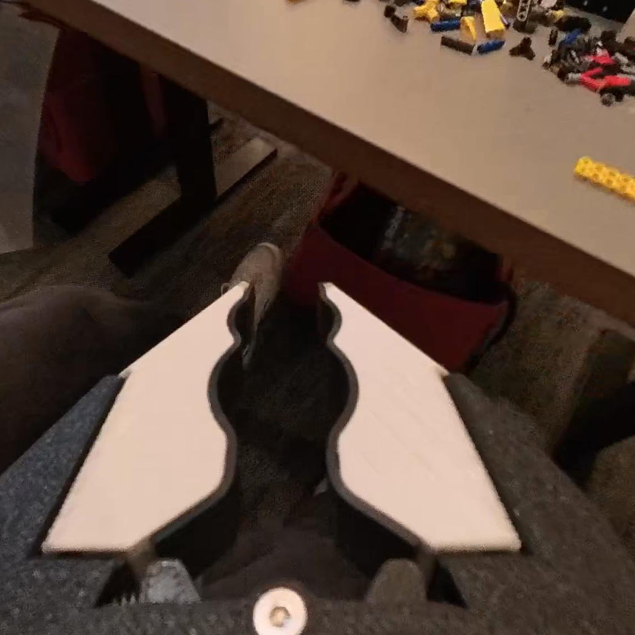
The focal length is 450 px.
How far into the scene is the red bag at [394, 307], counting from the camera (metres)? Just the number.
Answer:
0.875
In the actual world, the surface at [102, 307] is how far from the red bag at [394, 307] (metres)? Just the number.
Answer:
0.589
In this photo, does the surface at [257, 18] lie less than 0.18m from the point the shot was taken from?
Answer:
No.
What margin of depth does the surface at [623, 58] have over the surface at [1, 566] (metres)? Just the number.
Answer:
0.288
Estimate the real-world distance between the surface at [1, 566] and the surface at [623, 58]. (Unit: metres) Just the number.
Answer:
0.446
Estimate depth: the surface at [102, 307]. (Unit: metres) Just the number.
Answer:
0.392
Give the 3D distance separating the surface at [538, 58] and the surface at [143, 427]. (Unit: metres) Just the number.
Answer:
0.390
